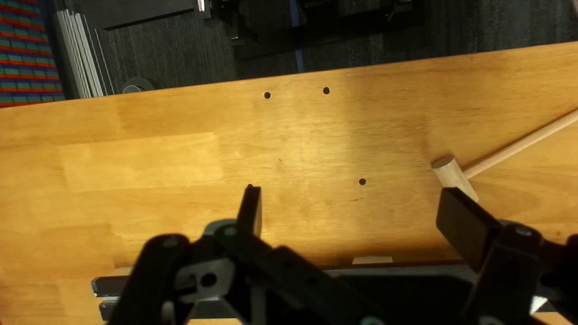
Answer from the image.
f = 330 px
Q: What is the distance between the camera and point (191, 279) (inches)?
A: Around 4.3 in.
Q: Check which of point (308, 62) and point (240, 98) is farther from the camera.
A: Point (308, 62) sits farther back.
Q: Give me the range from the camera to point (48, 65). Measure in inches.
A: That's 43.7 in.
